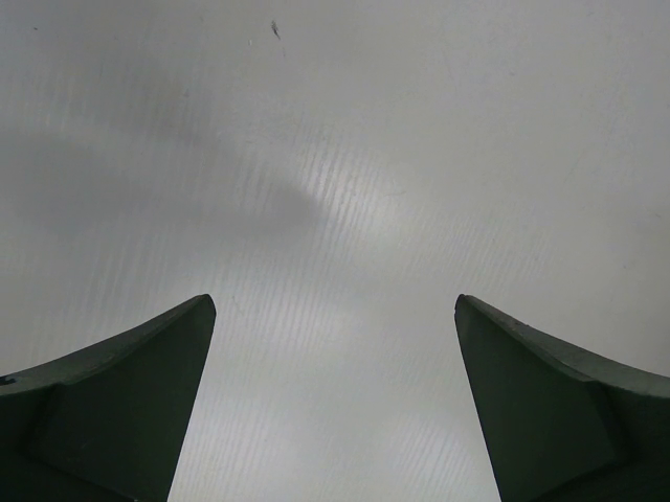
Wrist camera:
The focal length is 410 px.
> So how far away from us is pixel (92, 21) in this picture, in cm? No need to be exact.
17 cm
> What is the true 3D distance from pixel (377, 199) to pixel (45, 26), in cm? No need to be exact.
16 cm
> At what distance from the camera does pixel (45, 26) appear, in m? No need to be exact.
0.16 m
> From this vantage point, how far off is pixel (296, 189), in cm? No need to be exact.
21 cm
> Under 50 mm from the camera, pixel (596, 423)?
no
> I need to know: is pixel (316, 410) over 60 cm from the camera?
no
